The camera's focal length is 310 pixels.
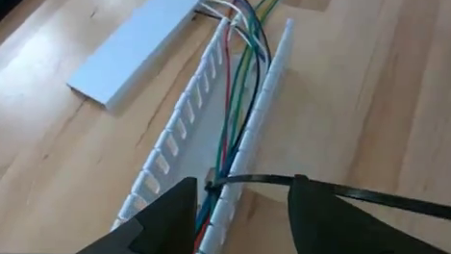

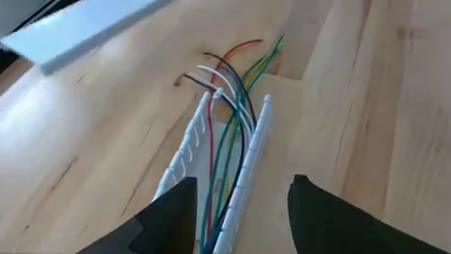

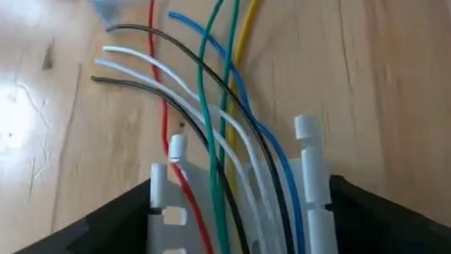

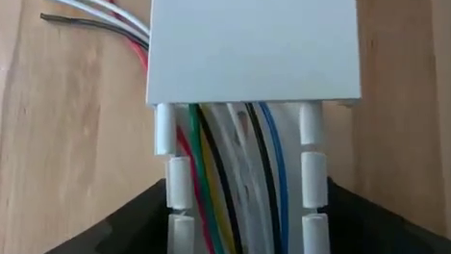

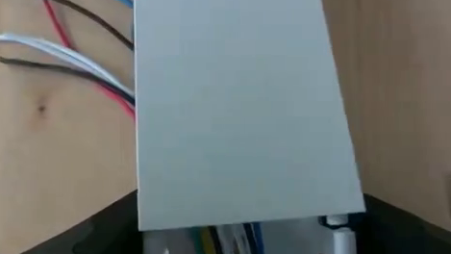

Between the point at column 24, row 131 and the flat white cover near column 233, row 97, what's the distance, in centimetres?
Approximately 10.1 centimetres

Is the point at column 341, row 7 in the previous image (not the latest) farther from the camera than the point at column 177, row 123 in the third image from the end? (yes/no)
No

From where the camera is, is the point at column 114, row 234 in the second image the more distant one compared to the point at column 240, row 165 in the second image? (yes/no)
No

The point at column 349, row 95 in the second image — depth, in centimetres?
Approximately 30.1 centimetres

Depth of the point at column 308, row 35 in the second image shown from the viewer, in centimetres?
Approximately 36.2 centimetres

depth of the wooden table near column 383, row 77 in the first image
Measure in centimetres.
Approximately 25.4 centimetres

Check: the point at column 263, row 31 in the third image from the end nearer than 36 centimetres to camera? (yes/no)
Yes

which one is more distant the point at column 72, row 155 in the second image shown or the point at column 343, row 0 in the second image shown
The point at column 343, row 0 in the second image shown

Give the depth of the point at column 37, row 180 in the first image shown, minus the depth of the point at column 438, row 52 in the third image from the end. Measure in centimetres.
9.5 centimetres

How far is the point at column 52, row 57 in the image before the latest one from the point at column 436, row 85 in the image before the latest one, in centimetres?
Approximately 16.6 centimetres

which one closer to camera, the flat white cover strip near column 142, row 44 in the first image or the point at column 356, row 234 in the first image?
The point at column 356, row 234 in the first image

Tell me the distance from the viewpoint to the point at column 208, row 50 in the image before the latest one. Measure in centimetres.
Approximately 7.9 centimetres

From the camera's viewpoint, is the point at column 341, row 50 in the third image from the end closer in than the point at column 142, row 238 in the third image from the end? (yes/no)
No

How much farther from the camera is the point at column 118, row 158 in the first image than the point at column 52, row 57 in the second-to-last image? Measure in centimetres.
8.4 centimetres

